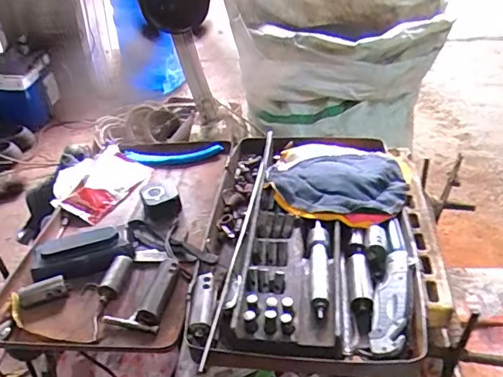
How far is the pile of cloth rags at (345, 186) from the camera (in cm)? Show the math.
Edge pixels: (266, 174), (406, 196)
Real span ≈ 17.4 cm
Span in pixels = √((406 − 266)² + (196 − 174)²) = 142 px
Focal length ≈ 480 px
Distance = focal length × real span ÷ span in pixels = 480 × 17.4 ÷ 142 = 58.8 cm
